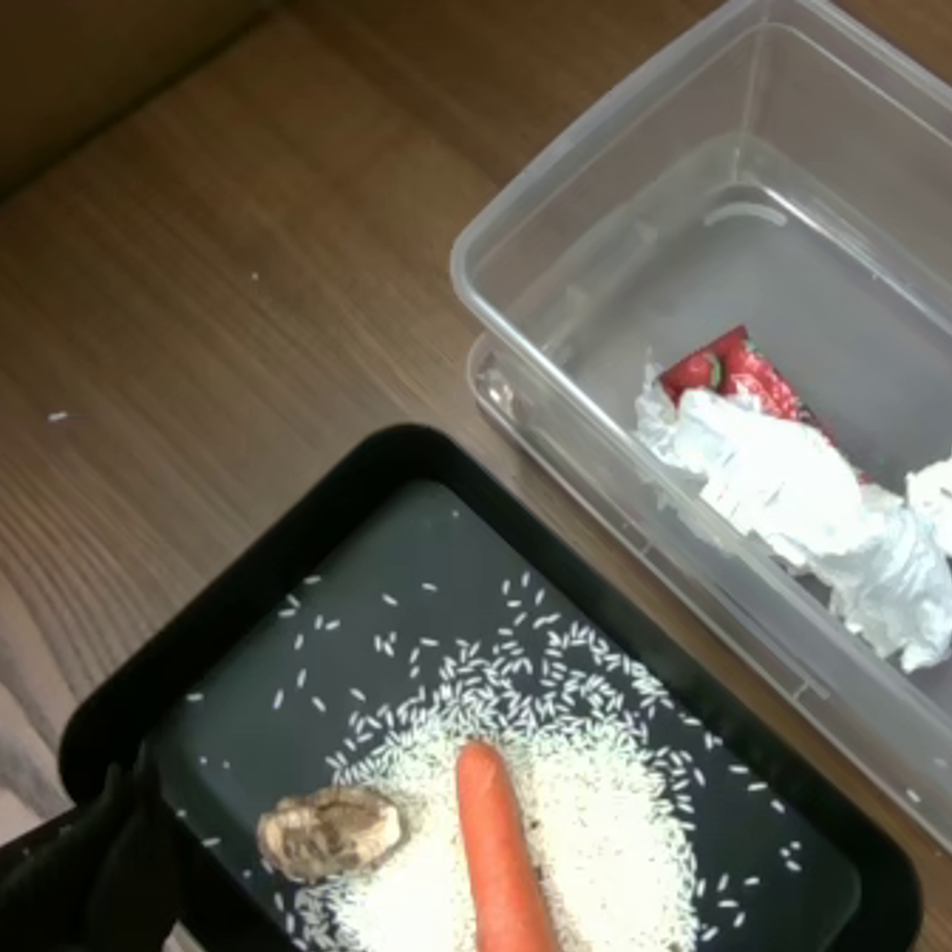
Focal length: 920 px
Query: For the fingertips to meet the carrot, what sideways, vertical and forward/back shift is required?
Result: 2.9 centimetres to the left, 20.4 centimetres down and 14.7 centimetres forward, gripper frame.
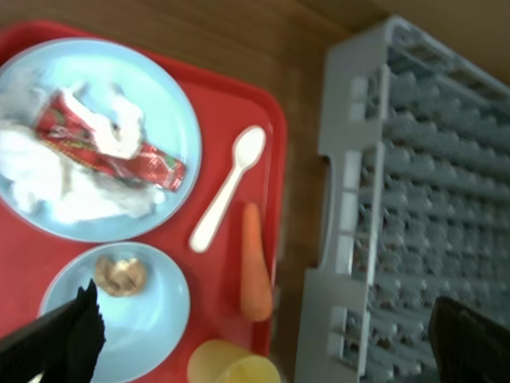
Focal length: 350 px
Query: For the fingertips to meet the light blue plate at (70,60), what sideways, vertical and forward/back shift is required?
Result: 18.0 centimetres to the left, 4.3 centimetres up and 26.5 centimetres forward, gripper frame.
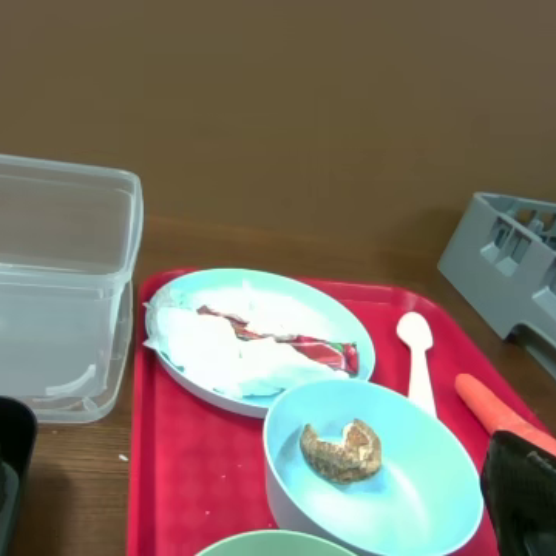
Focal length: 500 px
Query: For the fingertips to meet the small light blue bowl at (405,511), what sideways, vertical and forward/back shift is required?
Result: 9.7 centimetres to the right, 18.2 centimetres down and 13.4 centimetres forward, gripper frame.
